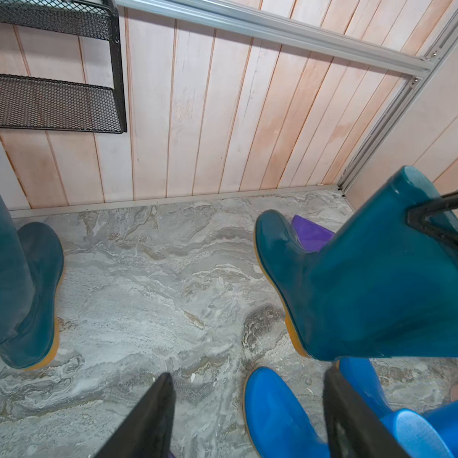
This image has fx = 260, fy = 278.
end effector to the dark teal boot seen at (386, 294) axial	15.5 centimetres
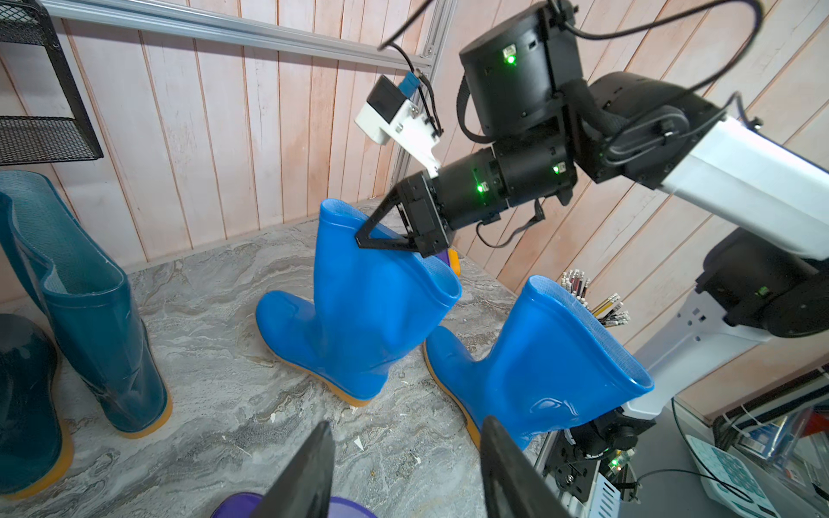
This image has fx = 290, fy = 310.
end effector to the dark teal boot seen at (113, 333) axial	12.3 centimetres
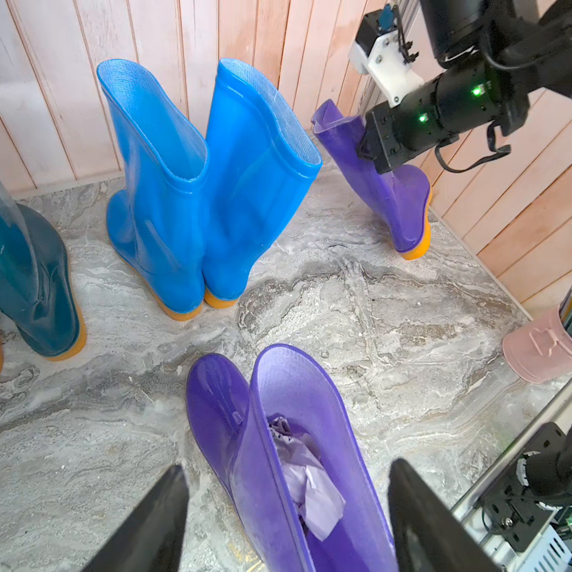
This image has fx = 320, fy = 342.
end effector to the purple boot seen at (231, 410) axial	21.1 centimetres
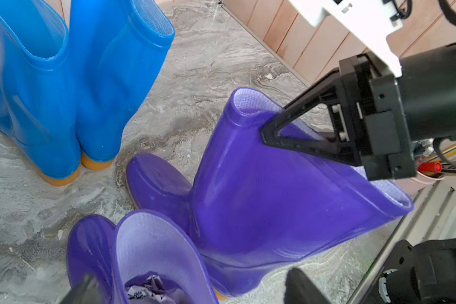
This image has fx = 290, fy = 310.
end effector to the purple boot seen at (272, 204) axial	14.8 centimetres
